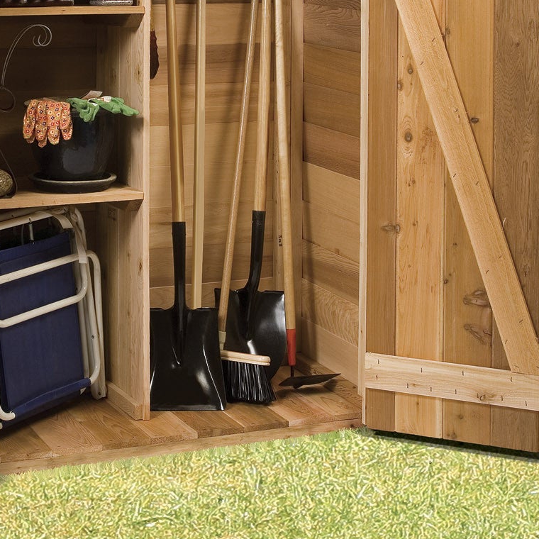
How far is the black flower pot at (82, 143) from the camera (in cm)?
385.4
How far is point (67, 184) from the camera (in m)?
3.865
